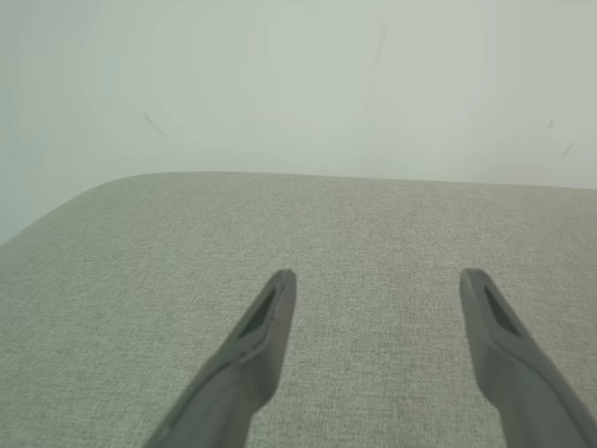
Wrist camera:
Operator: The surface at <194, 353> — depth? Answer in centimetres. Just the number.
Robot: 23.1
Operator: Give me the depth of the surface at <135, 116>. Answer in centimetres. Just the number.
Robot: 63.4
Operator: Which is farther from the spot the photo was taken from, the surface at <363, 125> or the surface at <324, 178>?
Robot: surface at <363, 125>
